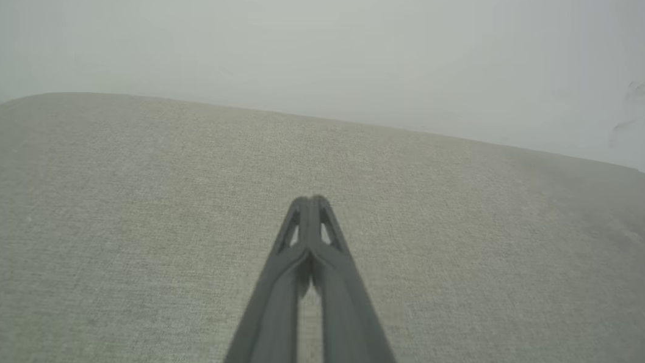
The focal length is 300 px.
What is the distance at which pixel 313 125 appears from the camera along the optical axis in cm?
42.7

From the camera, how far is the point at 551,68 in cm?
58.8

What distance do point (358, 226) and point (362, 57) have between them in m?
0.414

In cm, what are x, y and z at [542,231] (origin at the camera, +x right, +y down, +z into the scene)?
(22.0, 5.0, 29.2)

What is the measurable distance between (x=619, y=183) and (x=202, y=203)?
0.573 m

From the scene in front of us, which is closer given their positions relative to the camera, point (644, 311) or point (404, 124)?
point (644, 311)

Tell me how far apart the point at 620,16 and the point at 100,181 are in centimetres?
87.1

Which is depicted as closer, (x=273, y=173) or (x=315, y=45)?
(x=273, y=173)

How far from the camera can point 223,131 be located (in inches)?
14.32

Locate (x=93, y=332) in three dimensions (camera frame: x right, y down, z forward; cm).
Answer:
(-12.8, 8.5, 16.3)

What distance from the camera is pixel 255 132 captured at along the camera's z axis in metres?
0.377

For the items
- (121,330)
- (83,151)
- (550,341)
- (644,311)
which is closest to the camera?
(121,330)

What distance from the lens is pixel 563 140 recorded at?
0.686 m

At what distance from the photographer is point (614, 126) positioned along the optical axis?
66.8 cm

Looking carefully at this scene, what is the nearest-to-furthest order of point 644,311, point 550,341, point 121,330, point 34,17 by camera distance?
point 121,330
point 550,341
point 644,311
point 34,17

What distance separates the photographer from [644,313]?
0.762 ft

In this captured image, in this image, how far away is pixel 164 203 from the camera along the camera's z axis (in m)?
0.247

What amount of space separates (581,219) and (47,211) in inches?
20.00

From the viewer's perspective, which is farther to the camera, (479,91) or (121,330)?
(479,91)

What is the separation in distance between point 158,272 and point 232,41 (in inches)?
18.48

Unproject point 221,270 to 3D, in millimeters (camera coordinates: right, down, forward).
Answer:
(-69, 61, 205)

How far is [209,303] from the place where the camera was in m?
0.186

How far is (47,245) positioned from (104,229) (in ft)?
0.114
